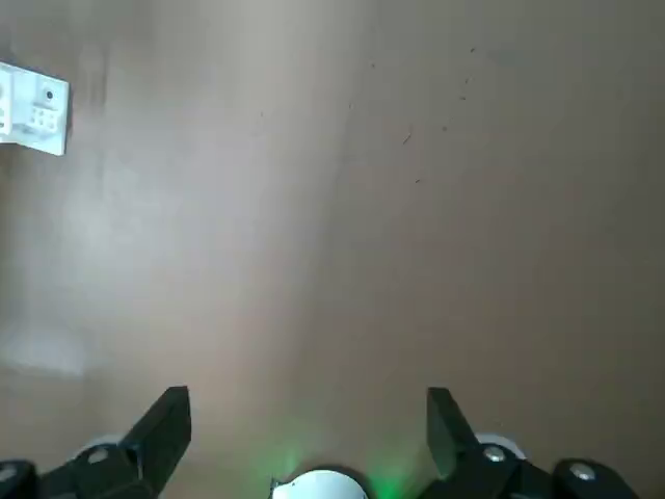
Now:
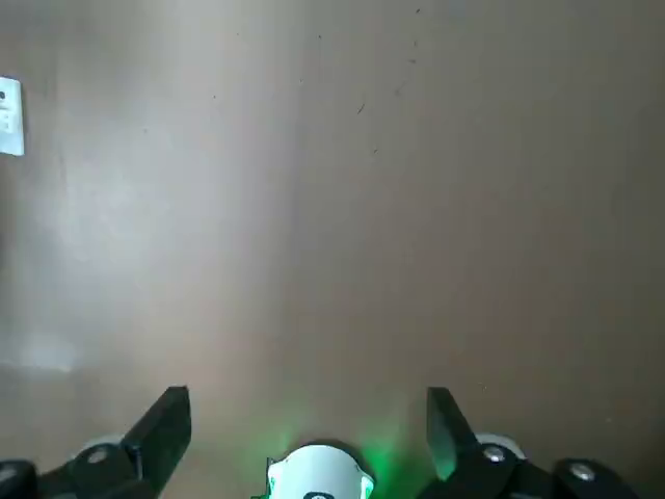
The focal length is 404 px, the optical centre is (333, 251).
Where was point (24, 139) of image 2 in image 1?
[66, 140]
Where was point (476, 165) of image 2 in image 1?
[513, 205]
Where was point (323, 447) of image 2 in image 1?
[330, 472]
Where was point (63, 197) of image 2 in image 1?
[97, 198]
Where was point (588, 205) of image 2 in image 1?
[619, 253]
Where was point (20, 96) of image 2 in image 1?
[67, 97]
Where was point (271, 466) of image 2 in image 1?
[276, 488]
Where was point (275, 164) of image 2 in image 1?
[315, 186]
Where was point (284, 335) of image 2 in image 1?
[303, 356]
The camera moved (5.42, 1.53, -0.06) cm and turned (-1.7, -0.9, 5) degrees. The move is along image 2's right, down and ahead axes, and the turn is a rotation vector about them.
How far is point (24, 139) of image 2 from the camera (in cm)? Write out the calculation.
Same point in image 1: (66, 140)
Lens distortion: small
Corrected for the turn = (66, 140) rotated by (1.7, 0.9, -5) degrees = (64, 152)
Shift in x = 64 - 24 = 40 px
Pixels from centre = 64 - 333 = -269 px
Depth = (focal length × move right - pixels from centre × move ahead) / shift = (404 × 5.42 - (-269) × (-0.06)) / 40 = (2189.68 - 16.14) / 40 = 2173.54 / 40 = 54.3 cm
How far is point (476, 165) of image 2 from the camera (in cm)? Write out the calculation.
Same point in image 1: (513, 205)
Lens distortion: small
Corrected for the turn = (513, 205) rotated by (1.7, 0.9, -5) degrees = (516, 176)
Shift in x = 516 - 476 = 40 px
Pixels from centre = 516 - 333 = 183 px
Depth = (focal length × move right - pixels from centre × move ahead) / shift = (404 × 5.42 - 183 × (-0.06)) / 40 = (2189.68 - (-10.98)) / 40 = 2200.66 / 40 = 55.0 cm
